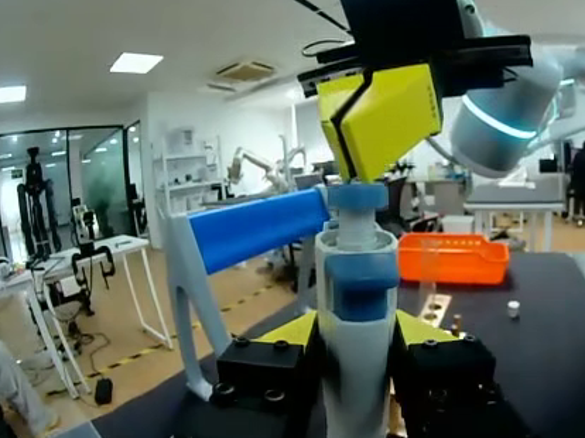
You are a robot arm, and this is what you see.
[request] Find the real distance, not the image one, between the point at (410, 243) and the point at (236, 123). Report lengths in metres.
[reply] 5.51 metres
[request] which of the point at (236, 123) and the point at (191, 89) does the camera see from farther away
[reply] The point at (236, 123)
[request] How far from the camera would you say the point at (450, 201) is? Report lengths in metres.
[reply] 3.66 metres
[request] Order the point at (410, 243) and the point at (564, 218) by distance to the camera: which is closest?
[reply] The point at (410, 243)
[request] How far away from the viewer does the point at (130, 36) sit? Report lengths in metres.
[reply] 2.38 metres
